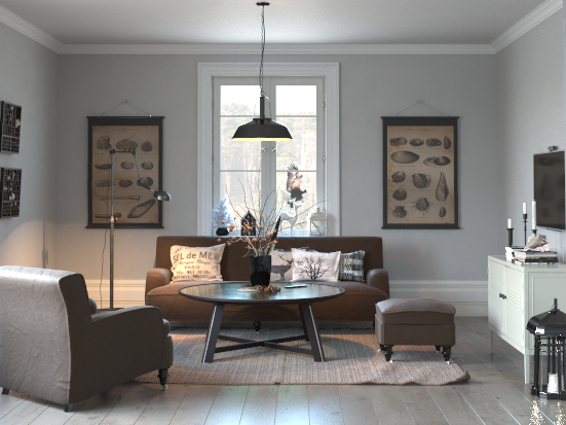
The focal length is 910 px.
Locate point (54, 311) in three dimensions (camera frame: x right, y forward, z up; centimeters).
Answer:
(-133, 529, -57)

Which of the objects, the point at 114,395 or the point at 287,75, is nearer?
the point at 114,395

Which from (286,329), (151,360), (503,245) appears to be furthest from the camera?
(503,245)

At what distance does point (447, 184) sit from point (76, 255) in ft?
12.6

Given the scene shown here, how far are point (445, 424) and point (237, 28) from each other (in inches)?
175

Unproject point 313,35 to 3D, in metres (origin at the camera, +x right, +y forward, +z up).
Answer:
(0.29, 8.59, 1.66)

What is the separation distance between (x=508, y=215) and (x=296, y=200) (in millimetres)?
2098

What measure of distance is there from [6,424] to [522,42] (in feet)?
17.8

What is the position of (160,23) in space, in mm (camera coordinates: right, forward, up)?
(-1068, 7956, 1651)

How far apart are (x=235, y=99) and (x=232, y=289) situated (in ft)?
8.93

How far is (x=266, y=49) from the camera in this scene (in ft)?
30.1

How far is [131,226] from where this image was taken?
9.22 m

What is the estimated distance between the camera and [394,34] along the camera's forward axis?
8.51m

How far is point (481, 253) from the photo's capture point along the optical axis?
9.20 m

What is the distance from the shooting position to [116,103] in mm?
9235

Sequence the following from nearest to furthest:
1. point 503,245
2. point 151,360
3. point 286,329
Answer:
1. point 151,360
2. point 286,329
3. point 503,245

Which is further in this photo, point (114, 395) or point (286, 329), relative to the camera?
point (286, 329)

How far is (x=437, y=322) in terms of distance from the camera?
661 centimetres

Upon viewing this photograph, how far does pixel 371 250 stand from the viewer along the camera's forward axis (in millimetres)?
8593

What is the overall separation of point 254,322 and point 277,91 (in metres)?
2.51

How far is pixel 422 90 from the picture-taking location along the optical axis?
917 cm

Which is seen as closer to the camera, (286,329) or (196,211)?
(286,329)

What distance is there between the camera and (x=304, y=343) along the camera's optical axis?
24.7 ft
